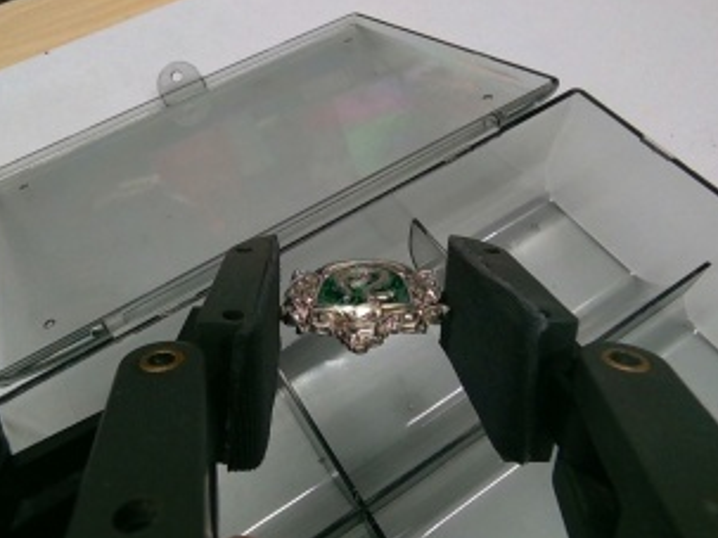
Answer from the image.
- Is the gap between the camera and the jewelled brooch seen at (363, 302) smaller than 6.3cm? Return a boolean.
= False
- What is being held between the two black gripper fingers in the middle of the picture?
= A silver and green jewellery piece
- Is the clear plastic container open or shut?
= The clear plastic container is open.
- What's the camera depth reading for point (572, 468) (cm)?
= 7.4
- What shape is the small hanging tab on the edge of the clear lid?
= The tab is rounded, with a small hole in it.
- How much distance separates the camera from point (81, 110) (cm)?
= 22.4
